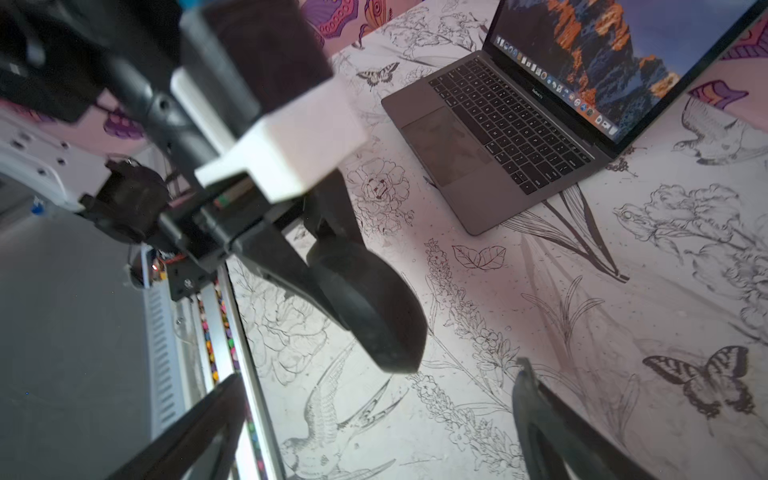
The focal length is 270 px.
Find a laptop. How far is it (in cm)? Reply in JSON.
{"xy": [532, 112], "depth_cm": 41.9}
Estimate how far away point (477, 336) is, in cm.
31.2
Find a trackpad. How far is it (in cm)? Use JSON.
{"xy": [449, 151], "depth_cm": 42.1}
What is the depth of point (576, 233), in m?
0.339
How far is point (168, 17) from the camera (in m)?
0.118
